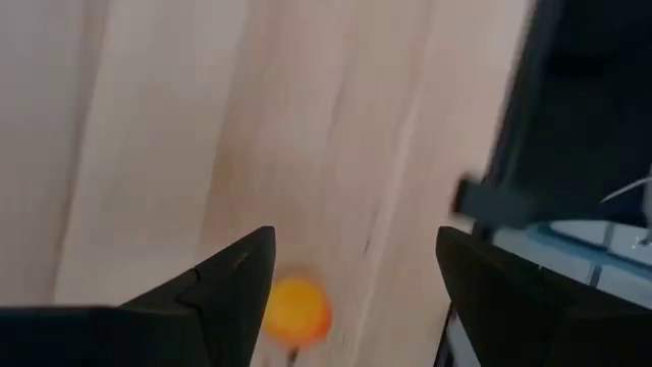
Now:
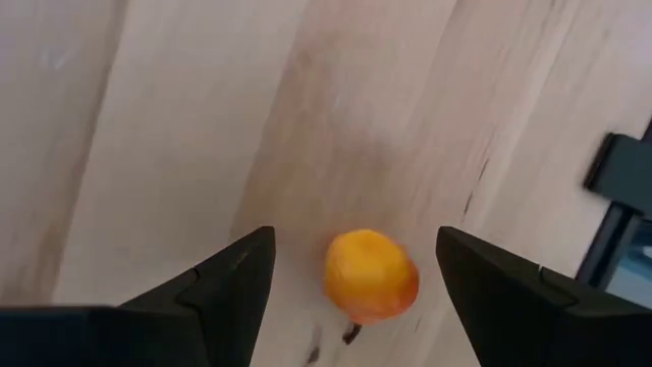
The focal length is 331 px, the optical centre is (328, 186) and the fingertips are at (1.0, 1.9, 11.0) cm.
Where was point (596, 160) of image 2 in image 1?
[457, 195]
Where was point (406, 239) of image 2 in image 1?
[324, 281]
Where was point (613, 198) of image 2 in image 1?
[474, 219]
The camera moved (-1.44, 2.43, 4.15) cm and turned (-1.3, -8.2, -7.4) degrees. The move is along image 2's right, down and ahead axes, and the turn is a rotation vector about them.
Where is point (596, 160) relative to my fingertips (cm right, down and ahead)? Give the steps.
Same point in image 1: (457, 195)
Lens distortion: small
With the camera's turn undone = (457, 195) rotated by (1.3, 8.2, 7.4) degrees = (513, 209)
Parallax in x = 513 - 596 = -83 px
Pixels from centre = 513 - 328 = 185 px
Depth = (focal length · move right - pixels from centre · move ahead) / parallax = (331 · (-1.44) - 185 · 4.15) / (-83) = (-476.64 - 767.75) / (-83) = -1244.39 / (-83) = 15.0 cm
Right of the camera = (x - centre x) · depth / focal length = (596 - 328) · 15.0 / 331 = 12.1 cm
Down from the camera = (y - centre y) · depth / focal length = (160 - 186) · 15.0 / 331 = -1.2 cm
From the fingertips = (right, down, depth) - fingertips = (12.1, -1.2, 15.0) - (1.0, 1.9, 11.0) = (11.1, -3.1, 4.0) cm
Would the fingertips close on that exact spot? no
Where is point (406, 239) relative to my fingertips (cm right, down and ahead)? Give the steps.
Same point in image 1: (324, 281)
Lens distortion: small
With the camera's turn undone = (324, 281) rotated by (1.3, 8.2, 7.4) degrees = (360, 275)
Parallax in x = 360 - 406 = -46 px
Pixels from centre = 360 - 328 = 32 px
Depth = (focal length · move right - pixels from centre · move ahead) / parallax = (331 · (-1.44) - 32 · 4.15) / (-46) = (-476.64 - 132.8) / (-46) = -609.44 / (-46) = 13.2 cm
Right of the camera = (x - centre x) · depth / focal length = (406 - 328) · 13.2 / 331 = 3.1 cm
Down from the camera = (y - centre y) · depth / focal length = (239 - 186) · 13.2 / 331 = 2.1 cm
From the fingertips = (right, down, depth) - fingertips = (3.1, 2.1, 13.2) - (1.0, 1.9, 11.0) = (2.1, 0.2, 2.2) cm
Would the fingertips close on that exact spot? no
